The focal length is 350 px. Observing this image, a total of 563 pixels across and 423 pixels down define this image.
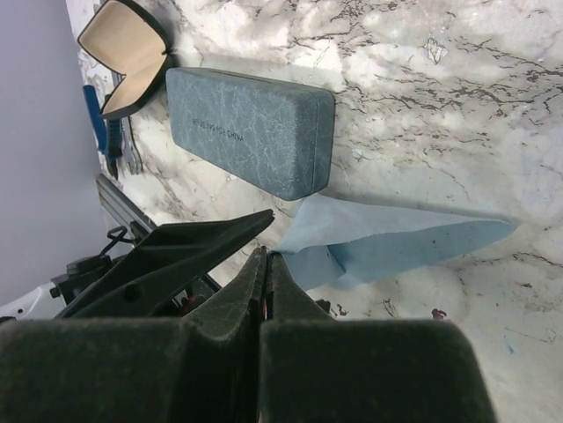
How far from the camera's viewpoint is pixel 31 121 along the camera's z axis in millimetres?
601

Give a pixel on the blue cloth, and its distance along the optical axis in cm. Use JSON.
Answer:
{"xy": [387, 246], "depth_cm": 20.9}

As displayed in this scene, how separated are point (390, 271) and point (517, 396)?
89 millimetres

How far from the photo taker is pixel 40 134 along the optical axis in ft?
2.029

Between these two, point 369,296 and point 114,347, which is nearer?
point 114,347

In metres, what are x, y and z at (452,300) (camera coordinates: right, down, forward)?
(0.093, 0.048, 0.190)

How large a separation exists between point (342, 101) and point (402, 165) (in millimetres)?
53

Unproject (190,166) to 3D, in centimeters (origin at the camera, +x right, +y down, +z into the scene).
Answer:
(-10.3, -5.3, 37.9)

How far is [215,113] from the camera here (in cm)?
24.6

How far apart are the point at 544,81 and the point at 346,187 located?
11.5 cm

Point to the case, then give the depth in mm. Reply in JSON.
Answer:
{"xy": [251, 132], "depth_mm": 222}

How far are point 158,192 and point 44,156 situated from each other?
0.327 m

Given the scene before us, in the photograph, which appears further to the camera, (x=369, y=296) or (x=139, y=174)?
(x=139, y=174)

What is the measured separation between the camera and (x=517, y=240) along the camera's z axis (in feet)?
0.511

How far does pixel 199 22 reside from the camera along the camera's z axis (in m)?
0.288

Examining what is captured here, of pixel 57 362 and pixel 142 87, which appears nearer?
pixel 57 362

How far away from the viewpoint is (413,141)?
17.9cm

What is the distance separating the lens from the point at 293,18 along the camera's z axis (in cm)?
21.4

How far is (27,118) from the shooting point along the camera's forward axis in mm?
596
